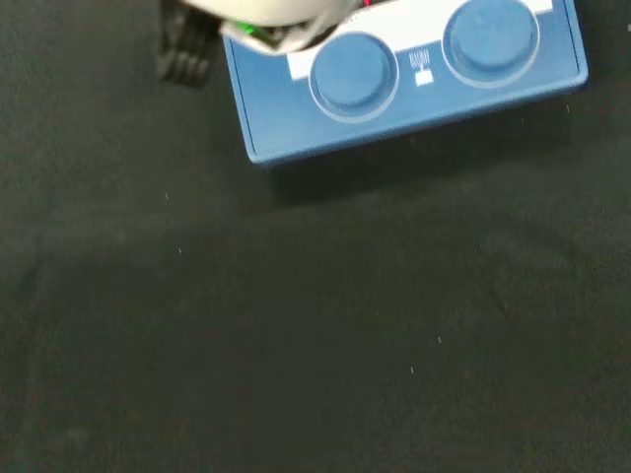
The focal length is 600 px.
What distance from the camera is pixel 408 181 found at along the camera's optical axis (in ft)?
1.020

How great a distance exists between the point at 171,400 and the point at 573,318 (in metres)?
0.193

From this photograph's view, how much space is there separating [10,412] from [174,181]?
0.148m

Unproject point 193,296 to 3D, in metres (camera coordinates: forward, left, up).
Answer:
(0.316, 0.065, -0.031)

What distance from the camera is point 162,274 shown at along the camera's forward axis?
1.065ft

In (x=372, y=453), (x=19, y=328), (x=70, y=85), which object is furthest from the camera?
(x=70, y=85)

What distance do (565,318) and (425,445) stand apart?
0.276ft

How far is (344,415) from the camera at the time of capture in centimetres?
27.7

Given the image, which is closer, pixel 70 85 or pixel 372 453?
pixel 372 453

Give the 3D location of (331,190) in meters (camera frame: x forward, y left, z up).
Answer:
(0.319, -0.007, 0.025)

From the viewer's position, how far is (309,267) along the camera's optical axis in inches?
12.08

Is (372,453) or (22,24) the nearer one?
(372,453)

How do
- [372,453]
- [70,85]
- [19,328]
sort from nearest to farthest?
[372,453]
[19,328]
[70,85]

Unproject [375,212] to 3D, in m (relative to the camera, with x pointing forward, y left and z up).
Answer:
(0.309, -0.029, 0.013)

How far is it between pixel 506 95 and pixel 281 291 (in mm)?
142

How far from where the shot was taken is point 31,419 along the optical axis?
0.311 m

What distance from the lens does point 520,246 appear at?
287 mm

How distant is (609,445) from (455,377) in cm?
6.6

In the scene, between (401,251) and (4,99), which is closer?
(401,251)

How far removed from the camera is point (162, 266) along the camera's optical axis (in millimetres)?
326

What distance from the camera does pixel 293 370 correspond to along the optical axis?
11.41 inches

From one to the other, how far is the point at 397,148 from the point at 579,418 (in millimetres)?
154

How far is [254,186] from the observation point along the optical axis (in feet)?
1.084
